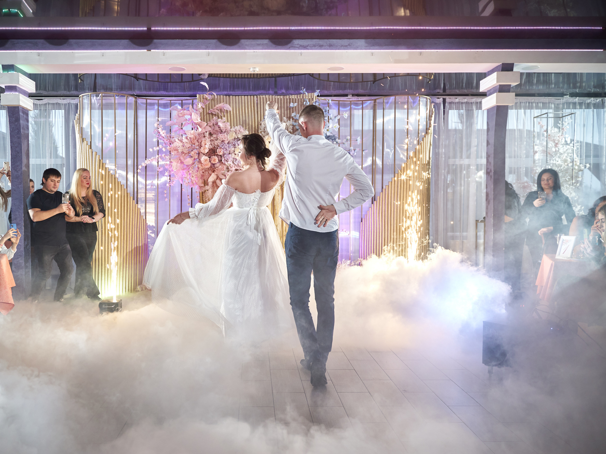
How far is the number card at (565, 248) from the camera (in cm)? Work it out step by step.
Edge pixels: (568, 235), (563, 258)
Real size: about 19.2 cm
Apparent size = sqrt((568 - 563)^2 + (258 - 235)^2) = 24 px
Focal length: about 540 px
Distance = focal length * real size / apparent size = 540 * 19.2 / 24 = 432.0 cm
